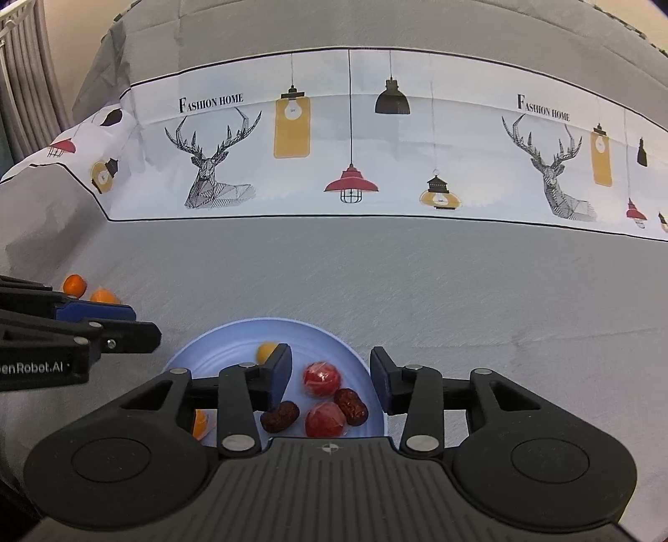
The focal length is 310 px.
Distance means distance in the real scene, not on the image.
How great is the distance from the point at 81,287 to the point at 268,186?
336 mm

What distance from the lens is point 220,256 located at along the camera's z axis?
39.2 cm

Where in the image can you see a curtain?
(24, 62)

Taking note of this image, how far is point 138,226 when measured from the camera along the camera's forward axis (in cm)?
44.9

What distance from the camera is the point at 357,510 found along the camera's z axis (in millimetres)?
40

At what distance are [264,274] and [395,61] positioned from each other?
0.412 metres

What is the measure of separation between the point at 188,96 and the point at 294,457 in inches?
24.34

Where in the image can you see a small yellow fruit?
(265, 351)

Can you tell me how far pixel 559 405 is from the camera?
22.0 cm

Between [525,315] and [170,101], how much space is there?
0.667m

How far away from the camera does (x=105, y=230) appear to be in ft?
1.441

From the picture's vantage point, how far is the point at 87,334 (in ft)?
0.370

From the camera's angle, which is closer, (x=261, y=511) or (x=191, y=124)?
(x=261, y=511)

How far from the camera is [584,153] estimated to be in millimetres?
429

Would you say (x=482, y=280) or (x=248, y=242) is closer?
(x=482, y=280)

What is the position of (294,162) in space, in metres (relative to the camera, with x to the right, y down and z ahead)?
(-0.058, -0.193, 0.490)

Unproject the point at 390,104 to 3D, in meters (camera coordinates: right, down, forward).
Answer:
(0.100, -0.289, 0.454)

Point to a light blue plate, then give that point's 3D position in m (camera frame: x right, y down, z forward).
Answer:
[266,323], at (-0.059, 0.041, 0.286)

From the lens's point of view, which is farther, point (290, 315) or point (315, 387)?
point (290, 315)

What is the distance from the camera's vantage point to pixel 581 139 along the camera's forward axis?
42.2cm
